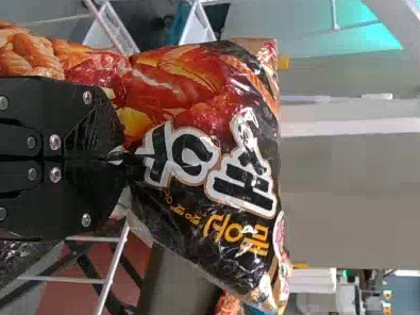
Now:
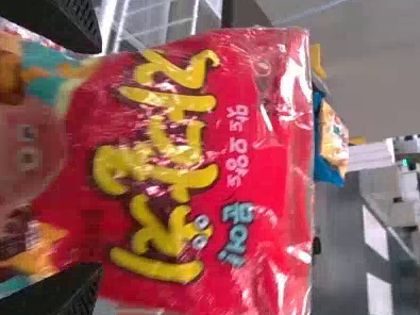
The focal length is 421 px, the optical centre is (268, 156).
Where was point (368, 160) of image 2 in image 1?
[310, 284]
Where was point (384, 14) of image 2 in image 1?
[345, 153]
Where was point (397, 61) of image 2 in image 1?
[351, 200]
